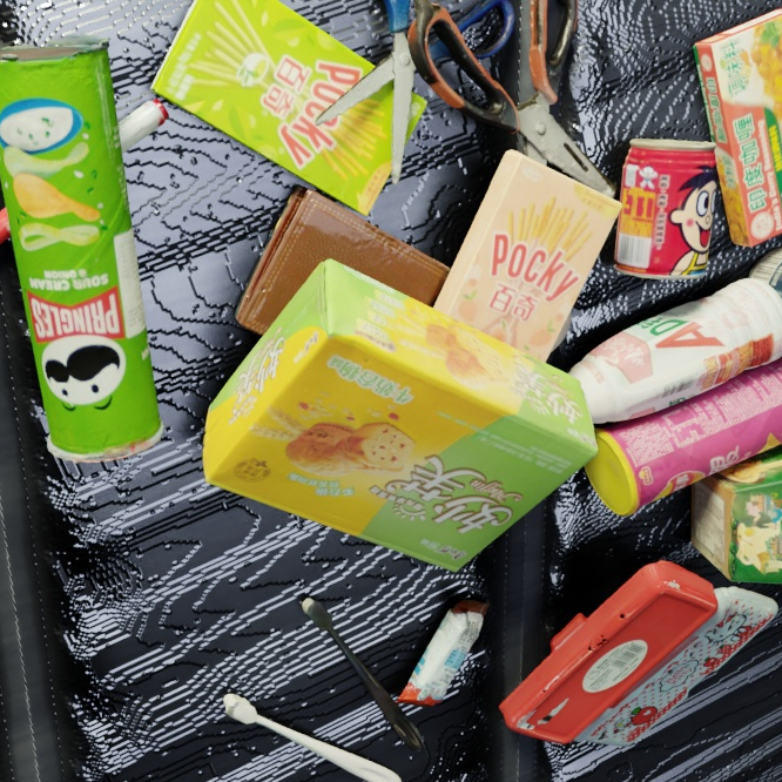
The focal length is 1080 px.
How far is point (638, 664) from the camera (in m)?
0.85
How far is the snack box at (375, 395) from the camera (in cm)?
70.7
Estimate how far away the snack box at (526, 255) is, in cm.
72.8
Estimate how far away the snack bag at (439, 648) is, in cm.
84.3
